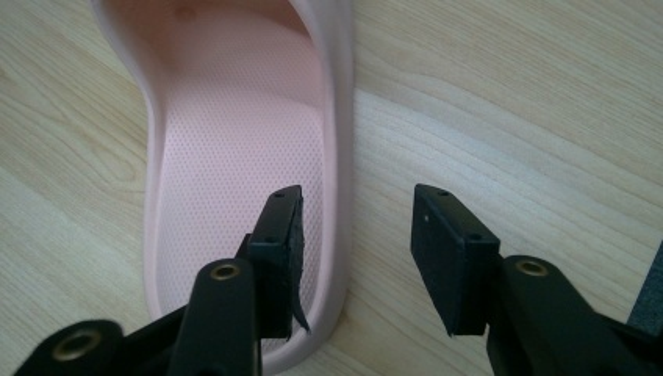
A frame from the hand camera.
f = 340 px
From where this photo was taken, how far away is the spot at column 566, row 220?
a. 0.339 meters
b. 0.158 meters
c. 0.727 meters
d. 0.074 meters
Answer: b.
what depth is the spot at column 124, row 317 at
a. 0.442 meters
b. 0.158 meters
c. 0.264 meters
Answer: b.
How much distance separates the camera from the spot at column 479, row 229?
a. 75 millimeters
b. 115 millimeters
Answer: a.
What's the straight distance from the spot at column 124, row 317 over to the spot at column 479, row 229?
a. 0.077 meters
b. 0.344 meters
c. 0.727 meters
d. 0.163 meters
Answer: d.
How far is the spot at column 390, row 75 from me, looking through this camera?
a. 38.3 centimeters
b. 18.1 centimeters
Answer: b.
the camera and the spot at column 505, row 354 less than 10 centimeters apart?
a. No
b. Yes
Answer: b.
